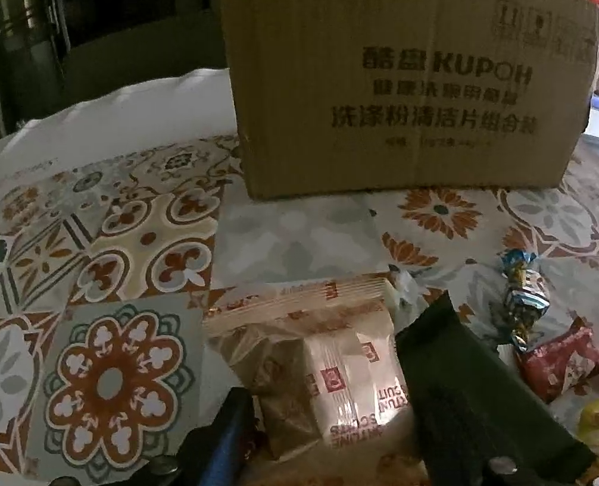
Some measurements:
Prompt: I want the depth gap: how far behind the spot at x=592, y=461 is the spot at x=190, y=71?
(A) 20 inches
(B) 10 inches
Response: (A) 20 inches

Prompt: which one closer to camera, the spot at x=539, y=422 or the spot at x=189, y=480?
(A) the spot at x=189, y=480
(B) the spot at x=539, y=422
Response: (A) the spot at x=189, y=480

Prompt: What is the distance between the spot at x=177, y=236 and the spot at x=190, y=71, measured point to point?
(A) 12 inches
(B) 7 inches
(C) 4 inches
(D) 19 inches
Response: (D) 19 inches

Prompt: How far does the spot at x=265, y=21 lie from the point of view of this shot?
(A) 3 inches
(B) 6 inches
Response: (B) 6 inches

